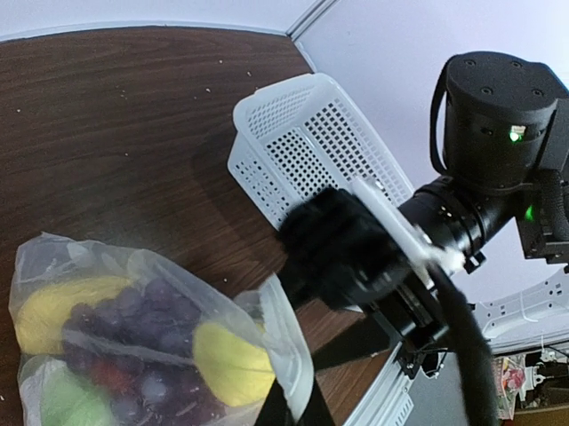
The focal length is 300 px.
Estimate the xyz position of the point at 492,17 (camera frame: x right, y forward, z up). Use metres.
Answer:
(0.407, 0.412, 0.416)

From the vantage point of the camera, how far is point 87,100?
0.293m

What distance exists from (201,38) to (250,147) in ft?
1.040

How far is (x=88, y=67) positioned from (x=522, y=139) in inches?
18.21

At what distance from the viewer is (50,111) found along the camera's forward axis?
257mm

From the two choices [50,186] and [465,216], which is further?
[50,186]

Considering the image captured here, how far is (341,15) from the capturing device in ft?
1.967

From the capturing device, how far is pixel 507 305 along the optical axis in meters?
0.387

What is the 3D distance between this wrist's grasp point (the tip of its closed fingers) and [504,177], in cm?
13.8

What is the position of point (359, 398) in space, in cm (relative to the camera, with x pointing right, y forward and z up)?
(10.5, 40.4, -27.4)

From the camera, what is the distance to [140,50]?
0.365 metres

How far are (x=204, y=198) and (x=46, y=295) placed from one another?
218mm

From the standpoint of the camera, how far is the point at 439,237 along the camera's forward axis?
14.9 cm

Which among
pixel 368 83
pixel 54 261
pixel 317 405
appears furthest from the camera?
pixel 368 83

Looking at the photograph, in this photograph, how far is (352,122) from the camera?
1.628ft

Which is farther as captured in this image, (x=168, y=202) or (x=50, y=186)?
(x=168, y=202)

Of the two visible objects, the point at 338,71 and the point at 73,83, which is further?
the point at 338,71

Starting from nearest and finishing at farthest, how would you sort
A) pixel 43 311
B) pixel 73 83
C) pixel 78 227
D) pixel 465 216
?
pixel 465 216 < pixel 43 311 < pixel 78 227 < pixel 73 83

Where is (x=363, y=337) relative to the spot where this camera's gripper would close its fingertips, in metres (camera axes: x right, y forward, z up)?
(0.034, 0.043, -0.003)

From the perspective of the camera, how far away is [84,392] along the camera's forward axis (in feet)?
0.585

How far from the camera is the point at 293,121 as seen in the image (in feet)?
1.669

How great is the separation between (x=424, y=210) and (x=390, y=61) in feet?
1.892

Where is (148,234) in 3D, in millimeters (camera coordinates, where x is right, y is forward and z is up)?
(-156, 300, -14)

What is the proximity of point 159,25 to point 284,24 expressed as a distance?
0.341m

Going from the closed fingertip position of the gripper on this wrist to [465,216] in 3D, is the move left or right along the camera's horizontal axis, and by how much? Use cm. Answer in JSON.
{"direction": "right", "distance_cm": 9.8}

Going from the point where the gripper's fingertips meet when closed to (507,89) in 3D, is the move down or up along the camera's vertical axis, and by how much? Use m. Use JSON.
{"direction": "up", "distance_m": 0.112}

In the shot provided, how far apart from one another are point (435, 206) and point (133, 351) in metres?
0.260
